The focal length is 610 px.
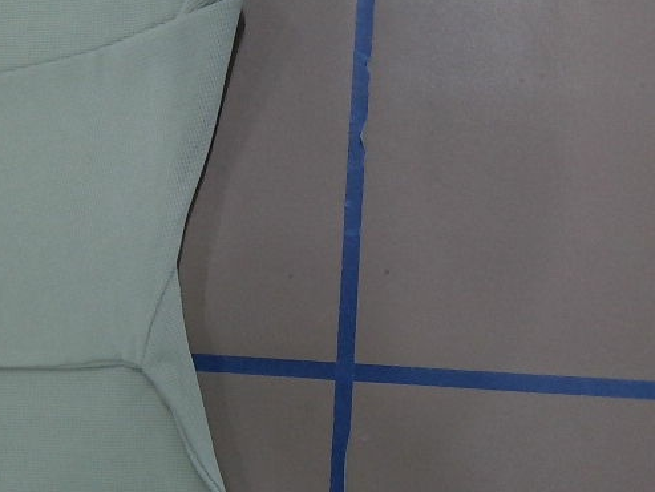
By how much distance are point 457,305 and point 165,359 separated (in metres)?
0.165

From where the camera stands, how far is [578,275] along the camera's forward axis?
33.3cm

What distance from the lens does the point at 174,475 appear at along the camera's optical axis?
350mm

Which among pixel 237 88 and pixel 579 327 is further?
pixel 237 88

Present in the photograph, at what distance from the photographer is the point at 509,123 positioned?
0.340 metres

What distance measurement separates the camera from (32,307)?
365mm

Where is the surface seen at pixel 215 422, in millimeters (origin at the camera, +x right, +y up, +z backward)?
(-64, -101, -353)

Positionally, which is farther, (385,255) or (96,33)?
(96,33)

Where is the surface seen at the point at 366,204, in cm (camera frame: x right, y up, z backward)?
(2.2, 2.4, -34.8)

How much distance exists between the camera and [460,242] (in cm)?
34.1

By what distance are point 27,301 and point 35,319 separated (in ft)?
0.040

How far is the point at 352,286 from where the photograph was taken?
13.66 inches

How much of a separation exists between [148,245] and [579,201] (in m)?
0.243

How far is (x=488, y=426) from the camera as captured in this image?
1.101 ft

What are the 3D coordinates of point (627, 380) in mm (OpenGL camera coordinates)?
(163, -73, -328)

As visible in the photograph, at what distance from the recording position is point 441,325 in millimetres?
340

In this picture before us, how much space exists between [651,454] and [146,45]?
363 mm

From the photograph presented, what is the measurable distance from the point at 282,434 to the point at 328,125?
6.98 inches

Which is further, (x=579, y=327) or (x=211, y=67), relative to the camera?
(x=211, y=67)

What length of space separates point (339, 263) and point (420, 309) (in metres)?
0.052

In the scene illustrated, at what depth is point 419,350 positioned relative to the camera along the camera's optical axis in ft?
1.120
